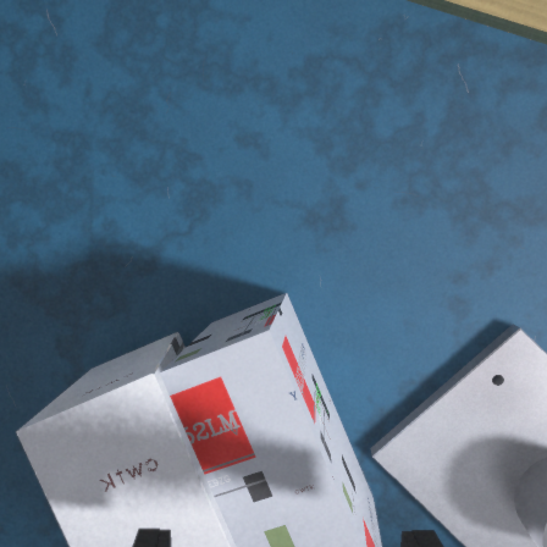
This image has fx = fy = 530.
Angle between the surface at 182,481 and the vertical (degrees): 79°
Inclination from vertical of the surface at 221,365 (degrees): 90°
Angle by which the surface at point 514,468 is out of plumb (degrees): 90°
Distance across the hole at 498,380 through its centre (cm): 0.4 cm
